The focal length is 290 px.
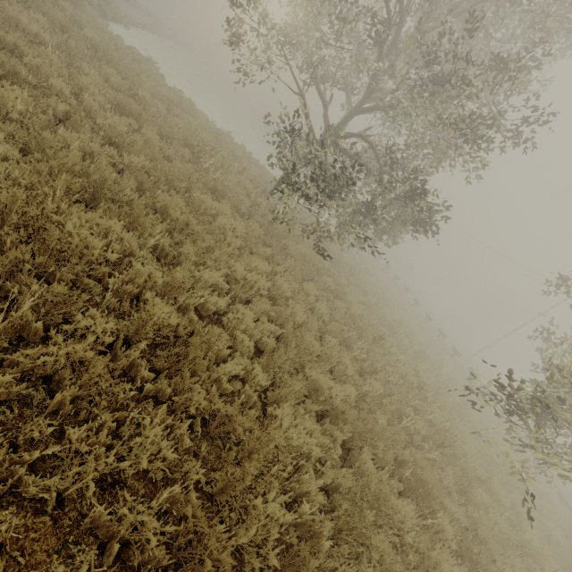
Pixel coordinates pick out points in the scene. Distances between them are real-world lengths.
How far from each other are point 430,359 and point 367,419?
11.5 metres

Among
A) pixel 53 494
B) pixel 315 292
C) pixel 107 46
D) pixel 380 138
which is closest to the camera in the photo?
pixel 53 494

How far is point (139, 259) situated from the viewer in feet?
13.9

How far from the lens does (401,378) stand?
9508mm

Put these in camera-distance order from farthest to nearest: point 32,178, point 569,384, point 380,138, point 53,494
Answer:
point 380,138 > point 569,384 > point 32,178 > point 53,494

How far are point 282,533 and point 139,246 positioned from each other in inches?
169

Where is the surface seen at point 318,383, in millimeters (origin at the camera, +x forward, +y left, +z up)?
(5305, -605, -1815)

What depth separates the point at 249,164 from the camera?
15.5 metres

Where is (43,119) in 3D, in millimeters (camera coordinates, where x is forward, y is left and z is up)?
(4785, 4060, 2789)

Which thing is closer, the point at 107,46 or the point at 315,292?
the point at 315,292

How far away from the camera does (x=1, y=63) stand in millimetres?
5250

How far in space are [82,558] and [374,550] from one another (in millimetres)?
3375

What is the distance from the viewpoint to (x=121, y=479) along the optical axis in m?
2.59

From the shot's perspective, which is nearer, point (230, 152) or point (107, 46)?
point (107, 46)

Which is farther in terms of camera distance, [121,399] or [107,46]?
[107,46]

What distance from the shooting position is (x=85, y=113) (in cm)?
641

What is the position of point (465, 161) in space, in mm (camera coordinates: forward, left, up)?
(8086, -5066, 3525)

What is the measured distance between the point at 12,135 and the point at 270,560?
650 centimetres

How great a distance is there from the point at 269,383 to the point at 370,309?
30.8 ft

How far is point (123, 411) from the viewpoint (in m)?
2.77

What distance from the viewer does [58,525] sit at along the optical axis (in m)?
2.13

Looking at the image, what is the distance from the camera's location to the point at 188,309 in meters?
4.53

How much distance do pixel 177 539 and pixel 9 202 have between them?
12.5 ft
